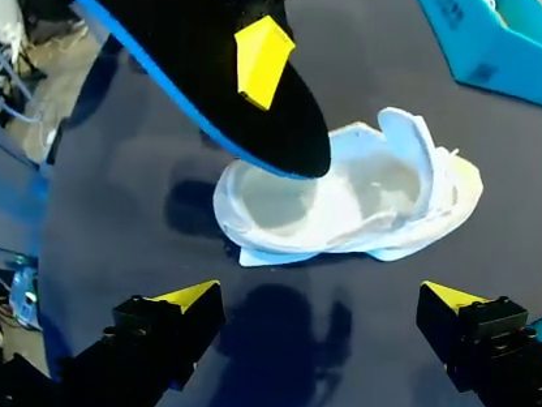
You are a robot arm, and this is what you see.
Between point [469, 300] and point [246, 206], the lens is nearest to point [469, 300].
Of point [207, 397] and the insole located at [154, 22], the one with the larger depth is point [207, 397].
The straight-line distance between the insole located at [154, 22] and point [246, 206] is 14 cm.
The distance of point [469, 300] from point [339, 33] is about 44 cm.
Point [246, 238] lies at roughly 20 cm from the camera.
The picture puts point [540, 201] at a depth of 28 cm.
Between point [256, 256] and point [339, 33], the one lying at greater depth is point [339, 33].
